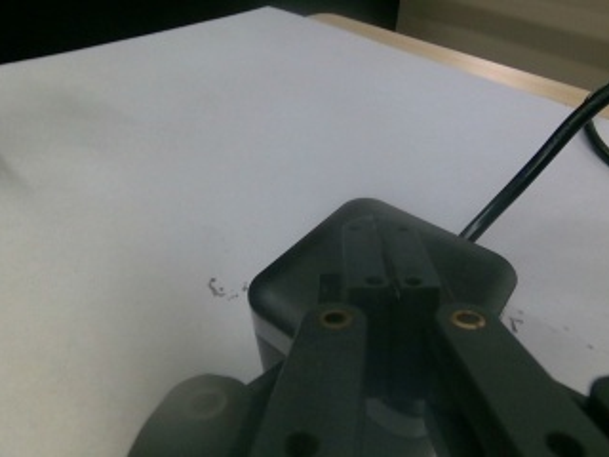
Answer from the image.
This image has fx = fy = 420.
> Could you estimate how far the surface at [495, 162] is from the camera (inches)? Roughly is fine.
The surface at [495, 162] lies at roughly 10 in from the camera.
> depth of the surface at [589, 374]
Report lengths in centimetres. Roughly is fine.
The range from the camera to the surface at [589, 374] is 15 cm.
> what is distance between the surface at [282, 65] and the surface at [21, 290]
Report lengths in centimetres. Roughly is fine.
The Euclidean distance from the surface at [282, 65] to the surface at [21, 290] measures 28 cm.
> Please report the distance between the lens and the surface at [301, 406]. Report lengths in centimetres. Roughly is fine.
In this image, the depth of the surface at [301, 406] is roughly 5 cm.
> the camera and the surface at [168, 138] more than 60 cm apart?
No.
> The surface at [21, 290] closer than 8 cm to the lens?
No.
